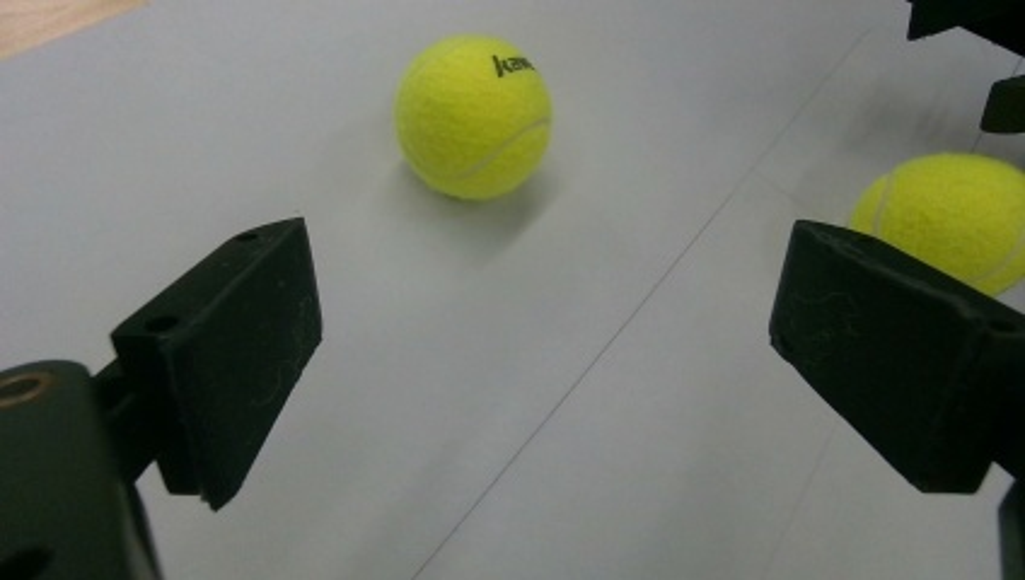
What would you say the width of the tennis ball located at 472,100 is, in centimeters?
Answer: 6.1 cm
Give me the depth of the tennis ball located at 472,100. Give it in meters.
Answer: 0.192 m
